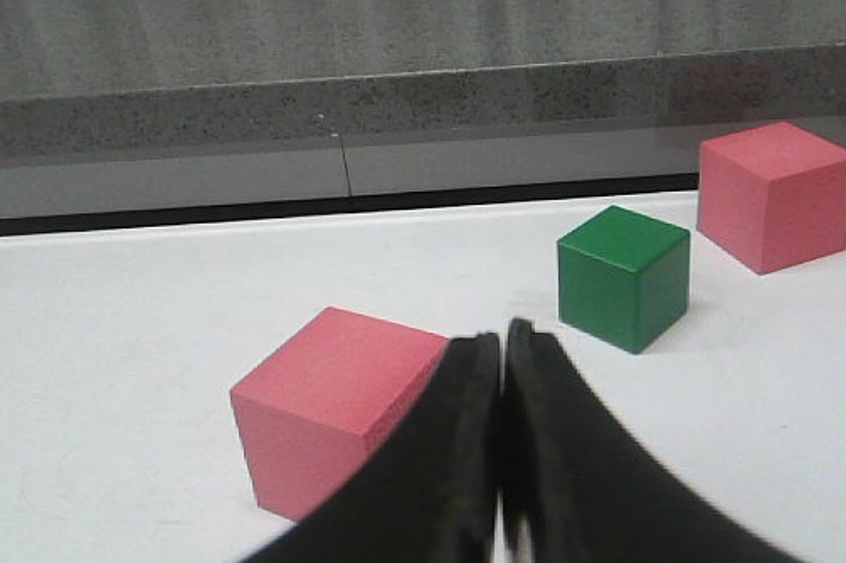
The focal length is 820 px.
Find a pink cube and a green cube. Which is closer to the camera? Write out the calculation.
Pink cube: pixel (777, 184), depth: about 42.8 cm
Green cube: pixel (624, 261), depth: about 38.1 cm
Depths: 38.1 < 42.8
Answer: green cube
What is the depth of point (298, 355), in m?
0.318
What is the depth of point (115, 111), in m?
0.506
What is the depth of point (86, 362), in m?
0.420
